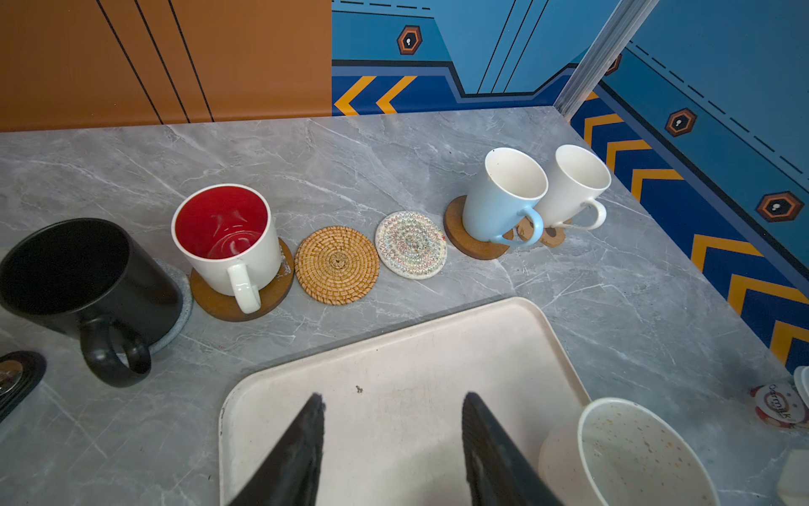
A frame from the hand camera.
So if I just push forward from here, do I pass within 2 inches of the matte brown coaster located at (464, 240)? No
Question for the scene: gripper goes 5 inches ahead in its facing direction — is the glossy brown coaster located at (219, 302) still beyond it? Yes
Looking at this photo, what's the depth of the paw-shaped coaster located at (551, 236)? 18.0 inches
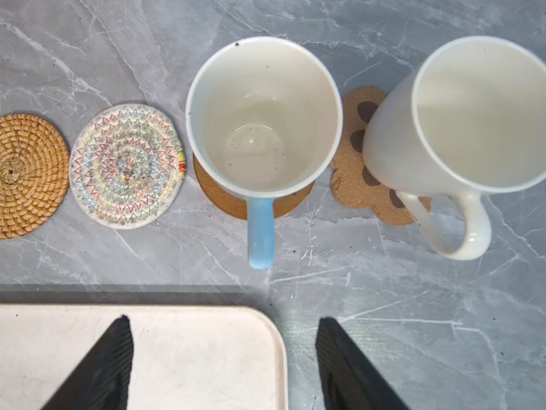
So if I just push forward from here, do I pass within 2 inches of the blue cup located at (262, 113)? Yes
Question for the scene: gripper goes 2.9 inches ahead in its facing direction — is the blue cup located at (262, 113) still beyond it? Yes
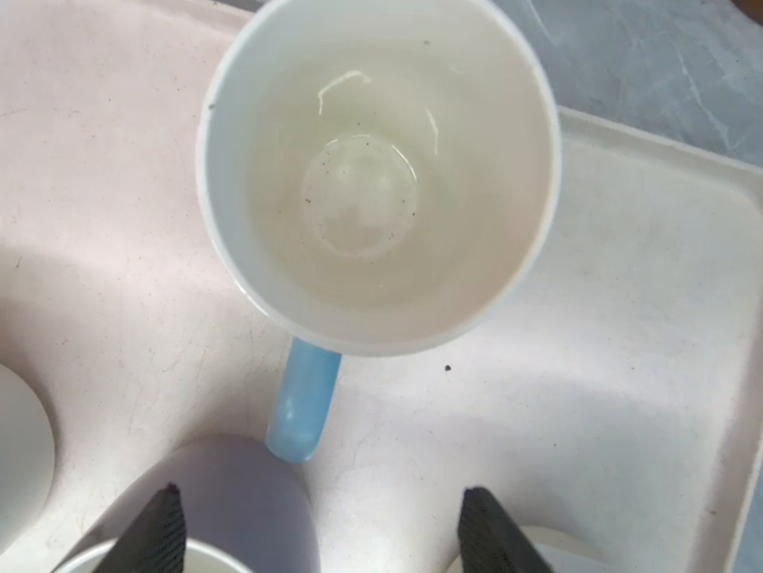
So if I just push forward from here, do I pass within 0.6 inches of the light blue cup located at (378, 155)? No
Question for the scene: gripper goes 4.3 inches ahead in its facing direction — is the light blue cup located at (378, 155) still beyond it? Yes
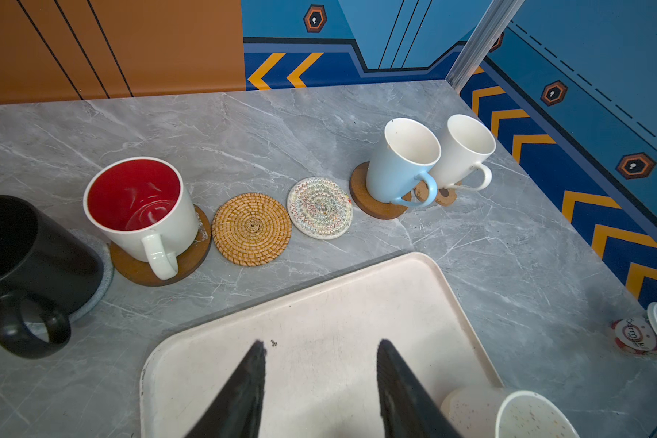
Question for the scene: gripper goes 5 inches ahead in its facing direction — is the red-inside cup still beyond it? Yes
